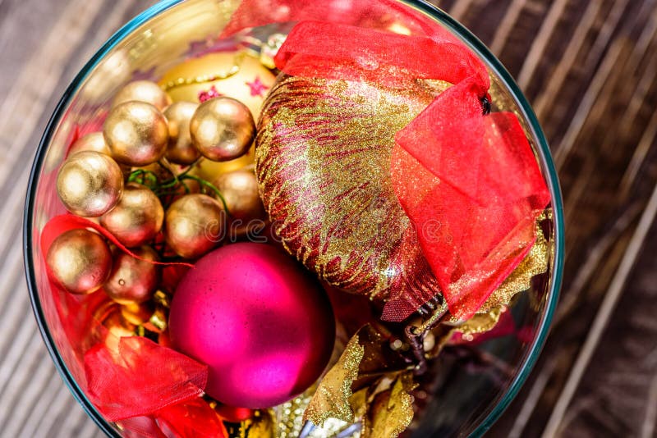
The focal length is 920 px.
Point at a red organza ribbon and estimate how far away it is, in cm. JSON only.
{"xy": [440, 154], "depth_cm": 30.4}
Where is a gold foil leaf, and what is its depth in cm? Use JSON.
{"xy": [337, 387], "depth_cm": 34.4}
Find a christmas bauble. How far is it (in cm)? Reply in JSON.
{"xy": [342, 182], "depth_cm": 31.9}
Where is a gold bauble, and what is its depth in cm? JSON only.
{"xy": [229, 86], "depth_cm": 38.7}
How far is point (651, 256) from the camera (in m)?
0.438
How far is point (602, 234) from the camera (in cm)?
43.7
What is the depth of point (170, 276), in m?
0.387
